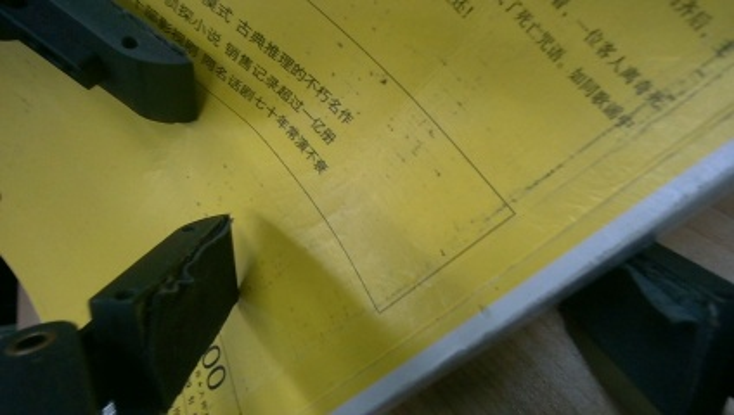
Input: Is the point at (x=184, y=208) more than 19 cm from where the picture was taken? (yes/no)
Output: No
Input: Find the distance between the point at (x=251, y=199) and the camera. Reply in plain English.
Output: From the lens, the point at (x=251, y=199) is about 11.8 cm away.
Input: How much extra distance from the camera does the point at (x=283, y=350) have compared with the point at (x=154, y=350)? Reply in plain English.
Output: The distance from the camera to the point at (x=283, y=350) exceeds that to the point at (x=154, y=350) by 4.3 cm.
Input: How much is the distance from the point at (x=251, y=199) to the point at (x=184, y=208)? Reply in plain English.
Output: Measured point to point, the point at (x=251, y=199) and the point at (x=184, y=208) are 2.6 cm apart.
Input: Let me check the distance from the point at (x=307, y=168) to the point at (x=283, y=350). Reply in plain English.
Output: The distance separating the point at (x=307, y=168) and the point at (x=283, y=350) is roughly 5.3 cm.
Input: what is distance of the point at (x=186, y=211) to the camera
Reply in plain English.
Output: The range from the camera to the point at (x=186, y=211) is 12.5 cm.
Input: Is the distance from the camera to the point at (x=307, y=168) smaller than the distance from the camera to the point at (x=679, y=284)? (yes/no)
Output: No
